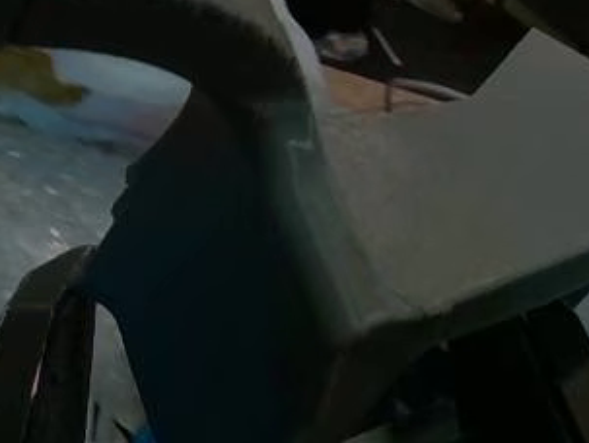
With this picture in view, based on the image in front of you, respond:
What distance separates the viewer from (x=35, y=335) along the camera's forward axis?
8.3cm

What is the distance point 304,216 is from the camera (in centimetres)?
6.9

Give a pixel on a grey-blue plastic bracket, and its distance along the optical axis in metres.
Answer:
[228, 144], 0.072 metres

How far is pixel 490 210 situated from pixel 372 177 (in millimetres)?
14

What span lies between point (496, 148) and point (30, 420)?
57 millimetres

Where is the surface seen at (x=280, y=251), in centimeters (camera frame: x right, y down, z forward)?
(-0.1, 0.3, 7.0)

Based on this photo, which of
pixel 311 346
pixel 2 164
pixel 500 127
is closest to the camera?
pixel 311 346

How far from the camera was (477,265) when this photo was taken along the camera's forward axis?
0.247ft

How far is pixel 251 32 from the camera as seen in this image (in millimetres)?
61

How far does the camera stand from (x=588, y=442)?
0.246ft

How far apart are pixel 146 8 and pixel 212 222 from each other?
26mm

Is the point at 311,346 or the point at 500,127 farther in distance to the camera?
the point at 500,127

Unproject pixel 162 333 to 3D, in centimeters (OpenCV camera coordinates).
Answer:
(-1.5, 1.2, 8.6)

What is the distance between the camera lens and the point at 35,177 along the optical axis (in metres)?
0.233

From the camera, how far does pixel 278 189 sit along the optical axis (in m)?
0.069

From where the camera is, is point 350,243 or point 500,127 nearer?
point 350,243

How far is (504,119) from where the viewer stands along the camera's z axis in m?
0.096
